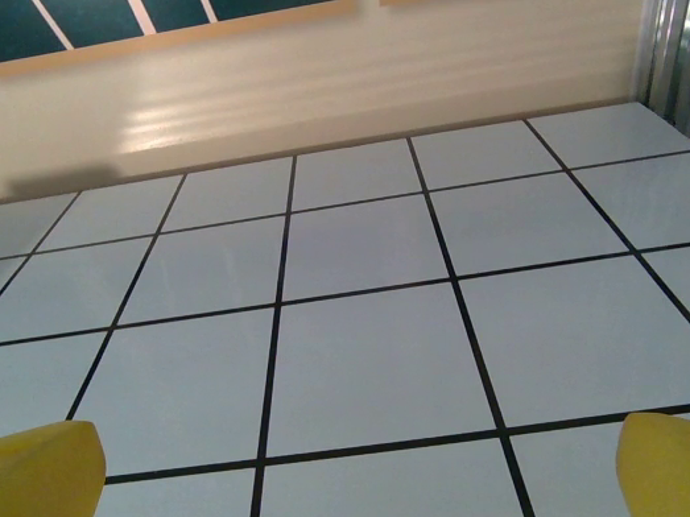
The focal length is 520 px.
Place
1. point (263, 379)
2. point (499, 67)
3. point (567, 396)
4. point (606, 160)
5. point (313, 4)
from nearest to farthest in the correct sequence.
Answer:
point (567, 396), point (263, 379), point (606, 160), point (313, 4), point (499, 67)

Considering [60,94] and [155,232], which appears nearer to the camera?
[155,232]

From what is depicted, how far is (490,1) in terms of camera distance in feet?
1.407

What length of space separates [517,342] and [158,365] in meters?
0.182

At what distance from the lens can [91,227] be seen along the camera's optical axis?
0.412m

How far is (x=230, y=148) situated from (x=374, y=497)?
37.3 cm

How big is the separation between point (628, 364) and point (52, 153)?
50.3cm

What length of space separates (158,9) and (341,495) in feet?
1.321

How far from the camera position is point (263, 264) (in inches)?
13.08

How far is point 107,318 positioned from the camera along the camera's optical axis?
1.029ft

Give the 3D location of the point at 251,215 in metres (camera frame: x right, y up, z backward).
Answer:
(-0.069, 0.032, -0.385)

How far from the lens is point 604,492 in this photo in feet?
0.605

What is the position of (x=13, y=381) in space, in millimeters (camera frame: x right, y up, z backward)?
(-180, -67, -281)

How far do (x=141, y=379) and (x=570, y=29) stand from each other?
1.416 ft

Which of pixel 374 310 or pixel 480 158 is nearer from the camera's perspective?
pixel 374 310

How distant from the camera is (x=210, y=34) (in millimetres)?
438

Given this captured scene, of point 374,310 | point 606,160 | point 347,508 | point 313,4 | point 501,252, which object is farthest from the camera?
point 313,4

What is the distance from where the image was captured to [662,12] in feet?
1.398

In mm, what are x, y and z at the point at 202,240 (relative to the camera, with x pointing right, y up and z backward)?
(-101, 13, -368)

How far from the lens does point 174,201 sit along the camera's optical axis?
0.428m

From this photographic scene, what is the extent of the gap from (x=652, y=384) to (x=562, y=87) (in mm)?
334

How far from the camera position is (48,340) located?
1.002 feet

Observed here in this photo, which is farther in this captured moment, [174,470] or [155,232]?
[155,232]
